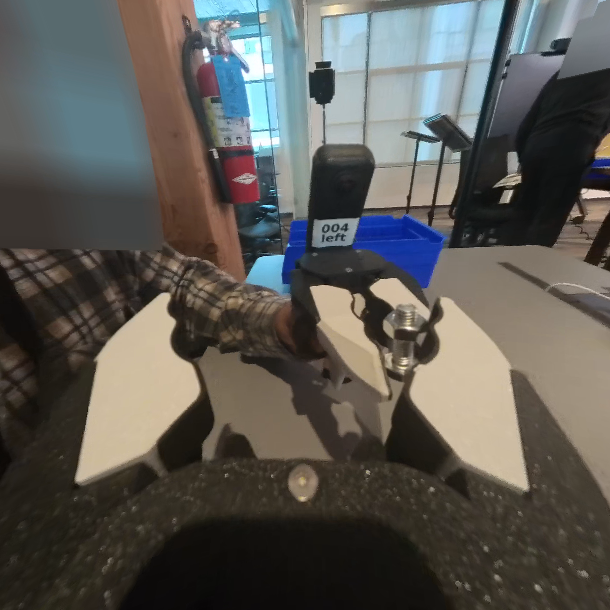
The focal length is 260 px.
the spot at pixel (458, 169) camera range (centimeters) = 461
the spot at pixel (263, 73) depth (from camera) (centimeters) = 376
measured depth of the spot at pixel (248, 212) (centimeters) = 260
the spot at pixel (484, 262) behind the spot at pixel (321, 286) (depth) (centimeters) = 41
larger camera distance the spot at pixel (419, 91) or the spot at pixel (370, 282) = spot at pixel (419, 91)
